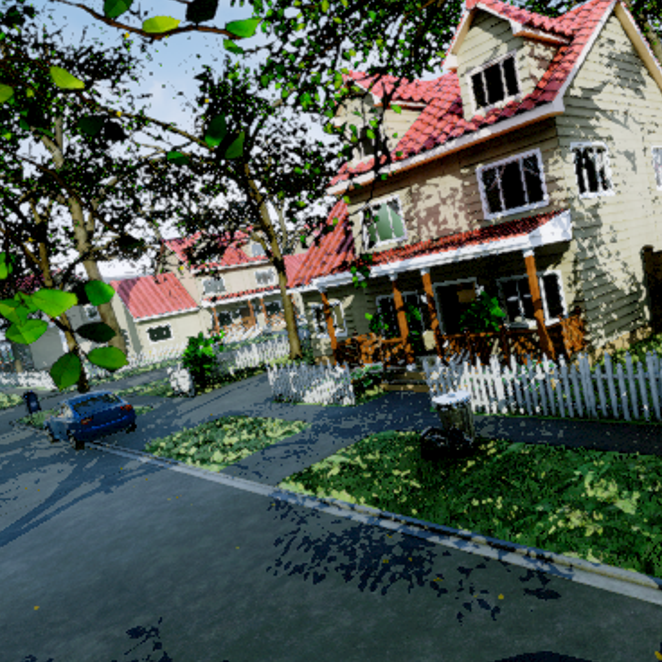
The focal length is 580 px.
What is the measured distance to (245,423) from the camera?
53.6 feet

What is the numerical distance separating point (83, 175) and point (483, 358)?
16501mm

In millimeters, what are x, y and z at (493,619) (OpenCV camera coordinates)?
(1595, 2783, 5418)

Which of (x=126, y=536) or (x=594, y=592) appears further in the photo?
(x=126, y=536)

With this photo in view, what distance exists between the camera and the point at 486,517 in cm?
741

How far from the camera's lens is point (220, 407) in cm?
1973

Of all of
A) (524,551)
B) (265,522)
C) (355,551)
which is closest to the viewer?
(524,551)

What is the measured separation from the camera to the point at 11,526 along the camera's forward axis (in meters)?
12.3

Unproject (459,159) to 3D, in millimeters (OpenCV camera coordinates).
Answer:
(3596, -4715, 15351)

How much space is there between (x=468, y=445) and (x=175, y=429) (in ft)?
35.8

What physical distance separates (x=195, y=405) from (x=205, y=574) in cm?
1356

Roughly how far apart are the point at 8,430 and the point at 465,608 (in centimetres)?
2487

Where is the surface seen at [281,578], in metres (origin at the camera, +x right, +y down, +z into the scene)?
(-0.55, 3.07, 7.36)

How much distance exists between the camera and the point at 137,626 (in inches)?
280

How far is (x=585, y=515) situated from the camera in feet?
22.2

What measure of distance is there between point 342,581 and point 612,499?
353 centimetres

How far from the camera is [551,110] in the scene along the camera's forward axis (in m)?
12.4

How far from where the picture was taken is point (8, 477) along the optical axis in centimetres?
1688

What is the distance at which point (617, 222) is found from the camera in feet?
47.9

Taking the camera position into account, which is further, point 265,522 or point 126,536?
point 126,536

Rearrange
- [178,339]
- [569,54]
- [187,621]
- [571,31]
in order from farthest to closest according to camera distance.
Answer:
1. [178,339]
2. [571,31]
3. [569,54]
4. [187,621]

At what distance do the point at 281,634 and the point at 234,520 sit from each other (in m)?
3.66
